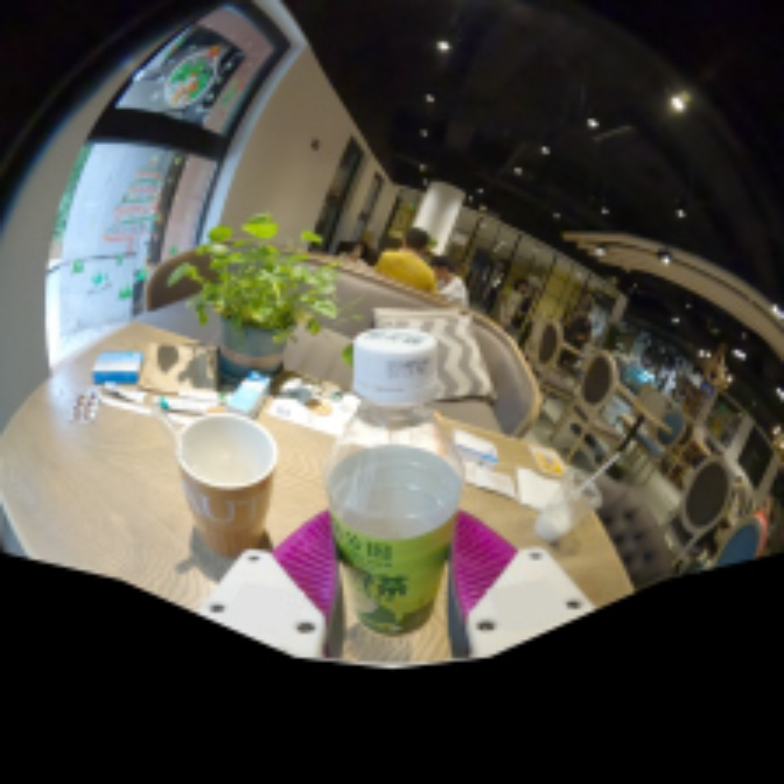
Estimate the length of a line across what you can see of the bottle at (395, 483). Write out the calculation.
Physical span: about 4.5 cm
Opposite edges: (327, 483), (460, 483)
Apparent span = 460 - 327 = 133 px
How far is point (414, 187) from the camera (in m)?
5.132
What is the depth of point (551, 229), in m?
4.932
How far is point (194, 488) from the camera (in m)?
0.187
